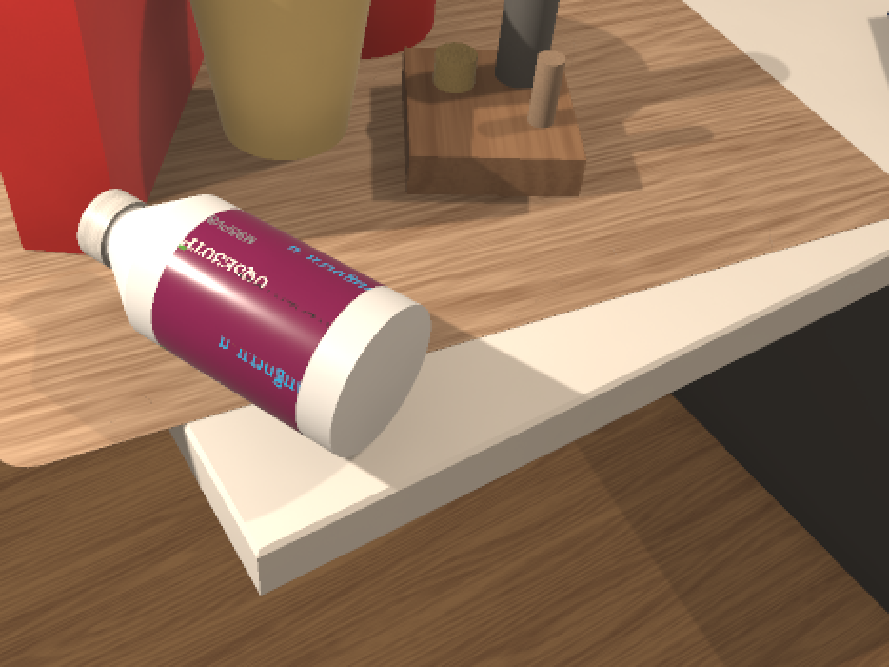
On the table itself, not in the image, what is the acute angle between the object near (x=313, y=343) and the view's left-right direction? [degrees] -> 33 degrees
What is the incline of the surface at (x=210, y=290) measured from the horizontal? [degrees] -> 40 degrees
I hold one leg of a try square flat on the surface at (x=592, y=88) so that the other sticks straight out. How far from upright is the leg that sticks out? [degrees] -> 0 degrees
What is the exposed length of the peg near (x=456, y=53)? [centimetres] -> 1.6 cm
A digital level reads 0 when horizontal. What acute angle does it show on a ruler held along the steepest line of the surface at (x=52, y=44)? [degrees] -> 90 degrees
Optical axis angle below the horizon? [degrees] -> 47 degrees
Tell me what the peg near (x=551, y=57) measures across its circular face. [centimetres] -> 1.3 cm
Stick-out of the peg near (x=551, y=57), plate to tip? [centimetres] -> 3.5 cm
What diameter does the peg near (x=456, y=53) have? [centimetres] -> 2.1 cm
